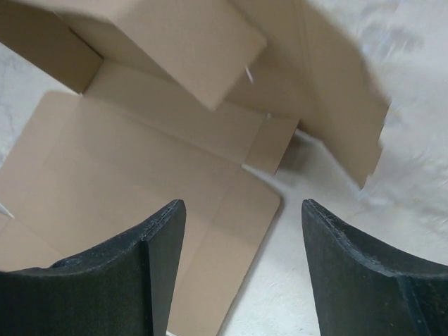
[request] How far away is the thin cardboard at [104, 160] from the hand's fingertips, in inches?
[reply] 11.1 inches.
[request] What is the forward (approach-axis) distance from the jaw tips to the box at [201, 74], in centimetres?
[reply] 4.8 centimetres.
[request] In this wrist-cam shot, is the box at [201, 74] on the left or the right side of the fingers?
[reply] Left.
